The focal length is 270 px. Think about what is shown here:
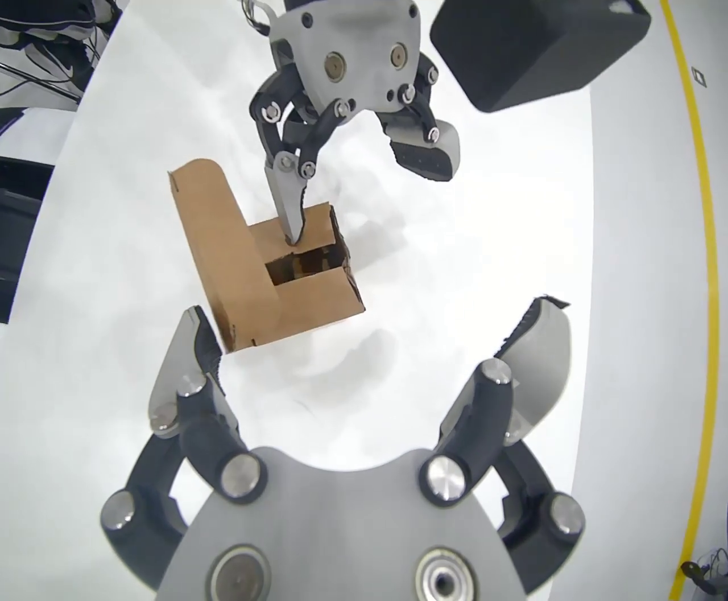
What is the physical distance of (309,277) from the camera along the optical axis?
181 mm

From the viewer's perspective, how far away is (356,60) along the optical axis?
0.13 m

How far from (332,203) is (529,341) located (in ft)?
0.79

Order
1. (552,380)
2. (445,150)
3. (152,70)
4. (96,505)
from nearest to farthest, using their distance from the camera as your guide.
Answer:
1. (552,380)
2. (445,150)
3. (96,505)
4. (152,70)

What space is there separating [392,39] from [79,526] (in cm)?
44.6

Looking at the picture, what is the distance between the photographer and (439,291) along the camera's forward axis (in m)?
0.28

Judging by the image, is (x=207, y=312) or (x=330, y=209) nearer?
(x=330, y=209)

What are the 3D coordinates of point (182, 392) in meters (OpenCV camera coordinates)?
(-0.046, 0.028, 0.075)

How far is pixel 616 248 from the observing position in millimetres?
304

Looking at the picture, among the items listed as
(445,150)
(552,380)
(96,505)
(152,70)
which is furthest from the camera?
(152,70)

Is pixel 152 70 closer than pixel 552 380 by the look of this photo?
No

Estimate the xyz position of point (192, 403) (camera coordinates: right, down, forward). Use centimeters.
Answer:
(-4.3, 3.0, 7.3)

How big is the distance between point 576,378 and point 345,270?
28.6 cm

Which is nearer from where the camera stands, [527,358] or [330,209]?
[527,358]

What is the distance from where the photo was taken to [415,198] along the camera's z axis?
289 mm

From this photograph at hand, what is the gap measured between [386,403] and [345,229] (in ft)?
0.58

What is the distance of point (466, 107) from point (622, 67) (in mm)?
271

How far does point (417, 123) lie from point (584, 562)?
1.607 feet

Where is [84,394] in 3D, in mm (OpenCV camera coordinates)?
(-244, 94, 242)

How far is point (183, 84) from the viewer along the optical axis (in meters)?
0.28

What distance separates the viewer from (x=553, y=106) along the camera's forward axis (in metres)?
0.32

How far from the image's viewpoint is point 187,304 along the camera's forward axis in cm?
25.9

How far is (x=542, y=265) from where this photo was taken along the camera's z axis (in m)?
0.29
